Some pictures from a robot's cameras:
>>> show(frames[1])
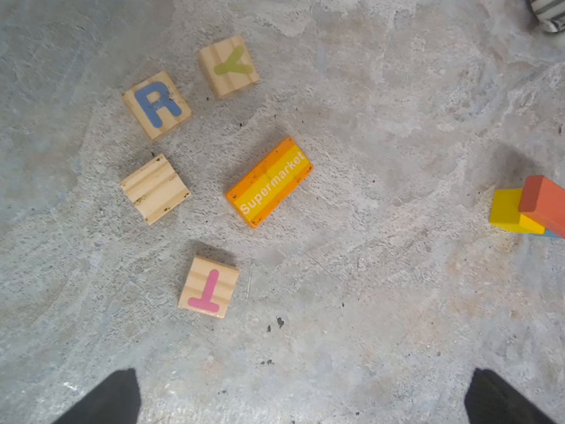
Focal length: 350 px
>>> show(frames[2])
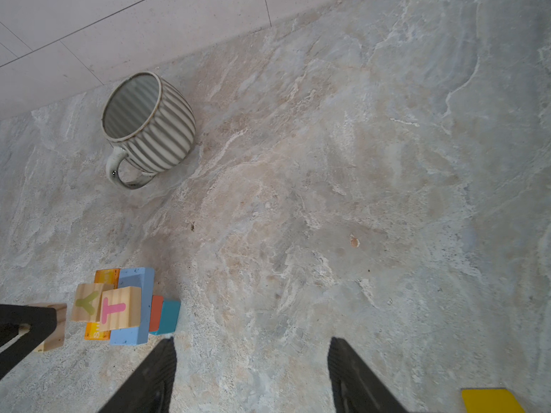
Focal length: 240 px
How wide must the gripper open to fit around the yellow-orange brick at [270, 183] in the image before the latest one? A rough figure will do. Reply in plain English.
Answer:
Measured across, the yellow-orange brick at [270, 183] in the image before the latest one comes to 28 mm.
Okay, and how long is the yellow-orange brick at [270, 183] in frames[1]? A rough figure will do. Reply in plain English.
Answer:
The object referred to as the yellow-orange brick at [270, 183] in frames[1] is roughly 58 mm long.
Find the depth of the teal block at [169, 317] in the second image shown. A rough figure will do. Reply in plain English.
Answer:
From the look of it, the teal block at [169, 317] in the second image shown is 247 mm from the camera.
